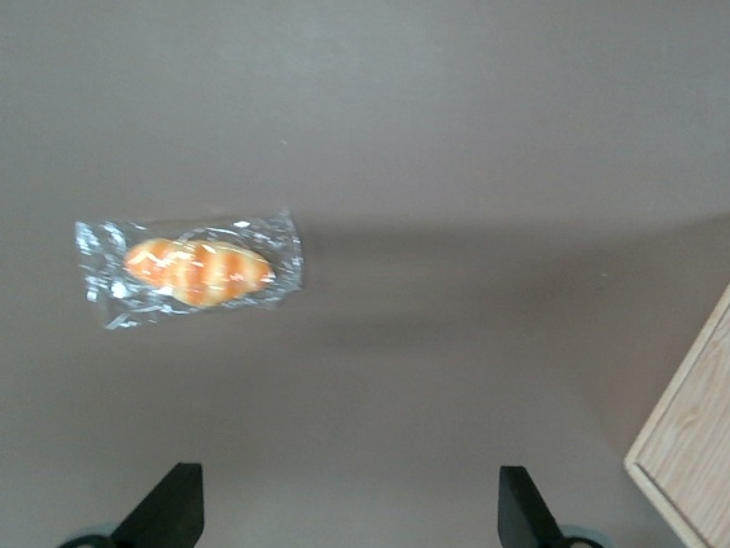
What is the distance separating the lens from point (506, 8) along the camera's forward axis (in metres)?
0.45

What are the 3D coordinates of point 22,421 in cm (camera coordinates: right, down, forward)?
(-35.8, 15.5, 53.4)

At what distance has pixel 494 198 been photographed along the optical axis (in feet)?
1.63

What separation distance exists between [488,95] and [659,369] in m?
0.36

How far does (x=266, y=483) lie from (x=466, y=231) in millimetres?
360

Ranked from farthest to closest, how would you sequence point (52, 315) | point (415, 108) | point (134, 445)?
1. point (134, 445)
2. point (52, 315)
3. point (415, 108)

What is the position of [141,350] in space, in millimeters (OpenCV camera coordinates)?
(-227, 78, 519)

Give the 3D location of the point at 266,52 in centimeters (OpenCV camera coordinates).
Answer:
(-8.7, -19.6, 45.3)

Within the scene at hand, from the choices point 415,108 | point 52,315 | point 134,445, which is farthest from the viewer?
point 134,445

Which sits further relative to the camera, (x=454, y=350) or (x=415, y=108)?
(x=454, y=350)

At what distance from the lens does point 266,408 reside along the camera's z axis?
1.784ft

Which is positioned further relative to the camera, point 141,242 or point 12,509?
point 12,509

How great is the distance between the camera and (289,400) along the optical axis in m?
0.54

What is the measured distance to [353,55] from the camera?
1.497ft

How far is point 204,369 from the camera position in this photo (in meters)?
0.53

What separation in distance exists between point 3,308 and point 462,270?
0.46 metres

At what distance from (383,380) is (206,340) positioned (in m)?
0.19

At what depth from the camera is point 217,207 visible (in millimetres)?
486

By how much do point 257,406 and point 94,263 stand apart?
0.21 meters

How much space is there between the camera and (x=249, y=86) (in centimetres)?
46.0

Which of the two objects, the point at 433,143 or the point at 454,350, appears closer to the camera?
the point at 433,143

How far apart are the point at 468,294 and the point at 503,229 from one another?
7.5 centimetres

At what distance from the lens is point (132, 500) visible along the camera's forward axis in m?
0.57
